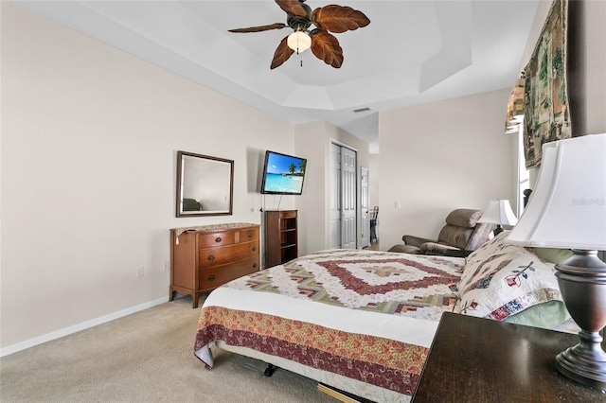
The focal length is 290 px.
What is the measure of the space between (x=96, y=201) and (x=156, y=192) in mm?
621

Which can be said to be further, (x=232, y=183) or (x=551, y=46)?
(x=232, y=183)

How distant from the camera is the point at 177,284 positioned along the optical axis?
335cm

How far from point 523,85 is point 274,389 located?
2776mm

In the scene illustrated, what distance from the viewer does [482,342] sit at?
2.81 feet

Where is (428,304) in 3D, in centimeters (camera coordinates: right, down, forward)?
(63, 51, 144)

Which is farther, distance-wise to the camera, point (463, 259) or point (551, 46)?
point (463, 259)

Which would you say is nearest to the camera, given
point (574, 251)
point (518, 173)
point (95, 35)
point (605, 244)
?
point (605, 244)

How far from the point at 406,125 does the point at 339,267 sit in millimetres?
3253

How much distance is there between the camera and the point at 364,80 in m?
4.33

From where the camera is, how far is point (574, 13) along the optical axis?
1324mm

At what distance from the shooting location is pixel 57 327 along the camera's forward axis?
2480mm

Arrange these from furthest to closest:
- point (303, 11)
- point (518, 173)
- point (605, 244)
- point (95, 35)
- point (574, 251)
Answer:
point (518, 173), point (95, 35), point (303, 11), point (574, 251), point (605, 244)

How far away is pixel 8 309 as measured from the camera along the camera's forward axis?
223 cm

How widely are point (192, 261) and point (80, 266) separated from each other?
0.99 metres

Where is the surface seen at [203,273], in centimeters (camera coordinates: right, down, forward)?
(-111, 81, 322)

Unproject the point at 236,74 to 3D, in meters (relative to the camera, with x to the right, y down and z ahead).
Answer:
(-0.85, -1.62, 3.66)

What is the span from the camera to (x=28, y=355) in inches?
85.6

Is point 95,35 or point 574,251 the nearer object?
point 574,251

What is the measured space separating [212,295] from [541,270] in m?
1.77

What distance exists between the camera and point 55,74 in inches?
98.4

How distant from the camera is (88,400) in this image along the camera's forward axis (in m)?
1.66

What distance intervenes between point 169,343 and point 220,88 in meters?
3.12
